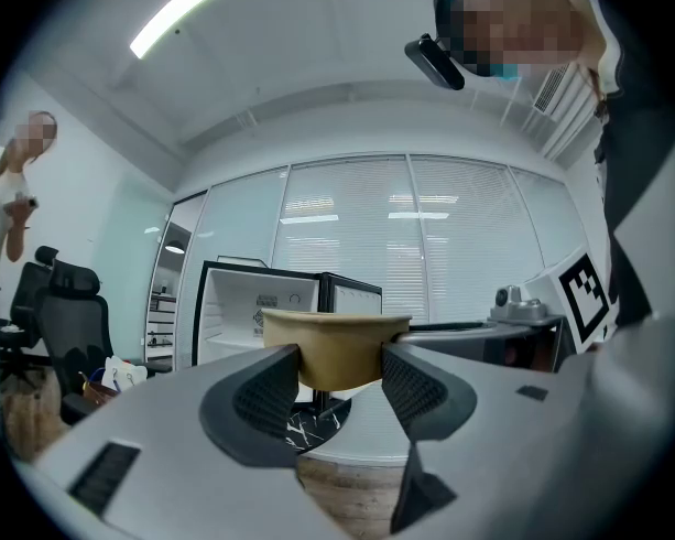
The surface at (221, 265) has a depth from the camera of 0.49 meters.
Looking through the camera, the surface at (297, 246) is about 1.21 meters away.
The z-distance from the camera to the surface at (316, 119) is 1.60 meters.
Between the surface at (434, 173) and the surface at (406, 358), the one lying at greater depth is the surface at (434, 173).
The surface at (282, 180) is at a depth of 1.43 meters.
Seen from the camera, the surface at (352, 137) lies at a depth of 1.41 meters.
distance from the surface at (352, 137) to the surface at (221, 265) is roughly 1.71 meters
